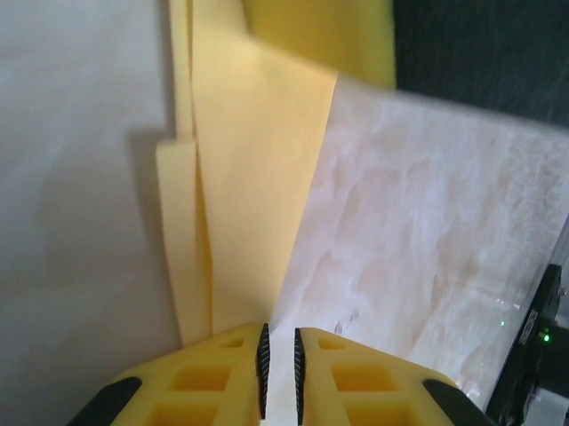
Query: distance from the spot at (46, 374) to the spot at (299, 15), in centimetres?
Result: About 7.8 centimetres
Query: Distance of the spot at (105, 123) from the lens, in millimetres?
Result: About 63 millimetres
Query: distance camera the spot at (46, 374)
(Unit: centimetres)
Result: About 6.2 centimetres
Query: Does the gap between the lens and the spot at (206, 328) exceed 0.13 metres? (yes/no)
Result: No
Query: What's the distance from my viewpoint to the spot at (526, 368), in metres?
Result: About 0.315 metres
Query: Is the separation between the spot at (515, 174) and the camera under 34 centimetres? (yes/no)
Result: Yes
